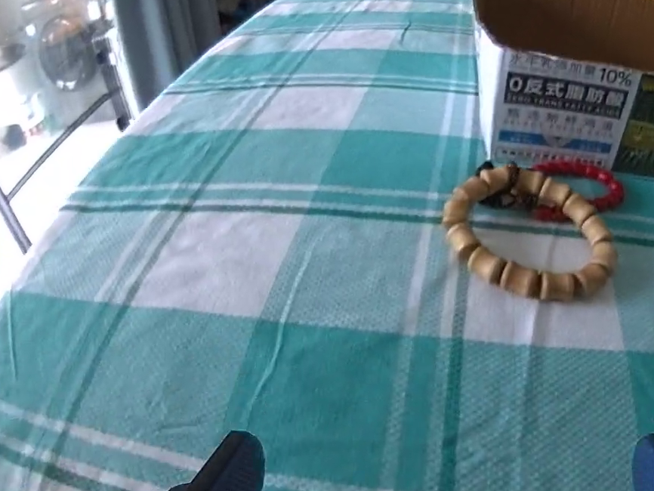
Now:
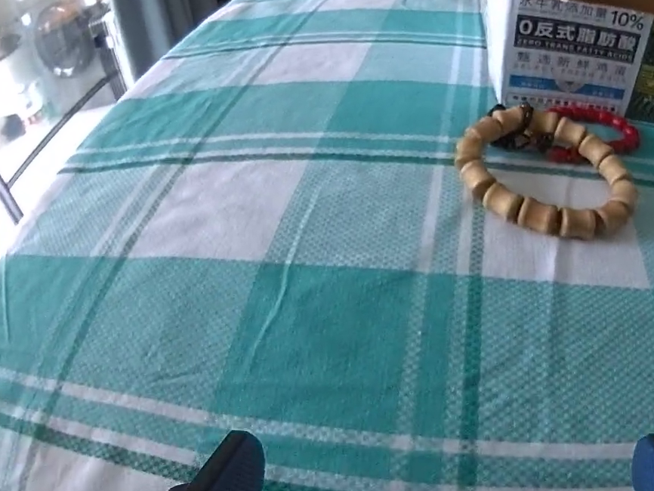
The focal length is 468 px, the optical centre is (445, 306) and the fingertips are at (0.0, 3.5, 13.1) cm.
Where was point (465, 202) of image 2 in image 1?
[451, 263]
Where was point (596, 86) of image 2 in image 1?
[584, 141]
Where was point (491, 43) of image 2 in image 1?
[483, 92]
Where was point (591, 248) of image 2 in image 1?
[570, 310]
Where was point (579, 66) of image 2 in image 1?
[567, 122]
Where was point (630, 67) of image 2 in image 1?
[618, 123]
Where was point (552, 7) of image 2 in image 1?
[542, 65]
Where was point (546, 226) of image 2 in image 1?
[526, 290]
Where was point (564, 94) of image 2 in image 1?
[552, 149]
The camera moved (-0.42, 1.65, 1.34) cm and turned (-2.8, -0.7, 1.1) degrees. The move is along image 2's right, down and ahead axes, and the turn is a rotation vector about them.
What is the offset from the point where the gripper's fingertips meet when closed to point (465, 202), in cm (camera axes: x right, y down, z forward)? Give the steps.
Same point in image 1: (451, 263)
Lens distortion: small
Corrected for the turn = (451, 263) rotated by (2.8, 0.7, -1.1) degrees = (456, 240)
Shift in y = 240 - 202 = 38 px
Pixels from centre = 240 - 306 = -66 px
Depth = (focal length · move down - pixels from centre · move ahead) / shift = (468 · 1.65 - (-66) · 1.34) / 38 = (772.2 - (-88.44)) / 38 = 860.64 / 38 = 22.6 cm
Right of the camera = (x - centre x) · depth / focal length = (465 - 445) · 22.6 / 468 = 1.0 cm
Down from the camera = (y - centre y) · depth / focal length = (202 - 306) · 22.6 / 468 = -5.0 cm
Offset = (right, down, depth) - fingertips = (1.0, -5.0, 22.6) - (0.0, 3.5, 13.1) = (1.0, -8.5, 9.5) cm
If I closed now, would that point be between the fingertips? no
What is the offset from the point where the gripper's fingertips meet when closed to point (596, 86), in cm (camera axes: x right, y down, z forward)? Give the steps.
Same point in image 1: (584, 141)
Lens distortion: too large to triangulate
Depth by eye ≈ 26.1 cm
Right of the camera ≈ 9.6 cm
Down from the camera ≈ -13.9 cm
Offset = (right, down, depth) - fingertips = (9.6, -13.9, 26.1) - (0.0, 3.5, 13.1) = (9.6, -17.4, 13.0) cm
If I closed now, would that point be between the fingertips? no
